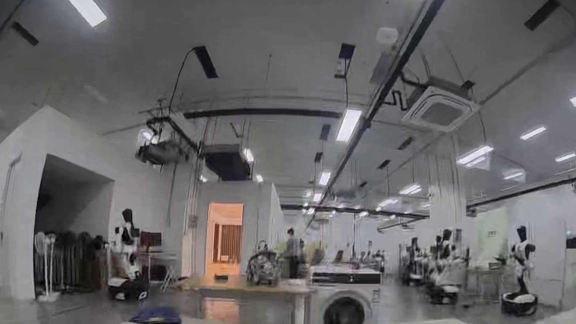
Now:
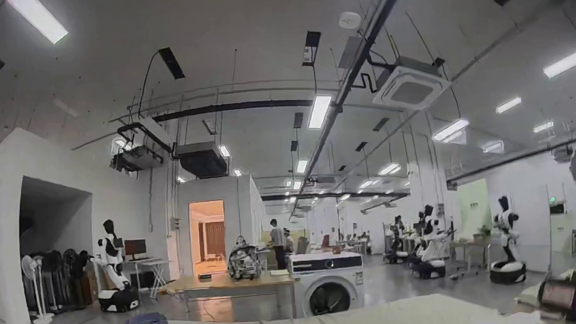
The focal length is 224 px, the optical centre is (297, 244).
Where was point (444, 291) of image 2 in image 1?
[455, 317]
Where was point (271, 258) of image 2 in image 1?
[284, 267]
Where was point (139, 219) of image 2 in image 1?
[158, 212]
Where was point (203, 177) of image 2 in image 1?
[226, 179]
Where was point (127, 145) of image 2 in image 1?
[154, 138]
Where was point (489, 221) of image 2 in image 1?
[506, 250]
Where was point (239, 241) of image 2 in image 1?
[261, 245]
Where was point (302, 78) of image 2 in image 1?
[333, 90]
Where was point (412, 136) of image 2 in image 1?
[436, 158]
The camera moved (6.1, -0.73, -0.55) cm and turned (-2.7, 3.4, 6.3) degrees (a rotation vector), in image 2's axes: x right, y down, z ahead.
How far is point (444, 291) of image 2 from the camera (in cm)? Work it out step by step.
Match in image 1: (455, 317)
Lens distortion: too large to triangulate
Depth ≈ 316.4 cm
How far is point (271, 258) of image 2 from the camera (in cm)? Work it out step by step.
Match in image 1: (284, 267)
Lens distortion: small
Without the rotation = (284, 267) rotated by (2.7, -3.4, -6.3) degrees = (273, 258)
Shift in x = 273 − 271 = 2 px, too small to triangulate
Depth ≈ 711.9 cm
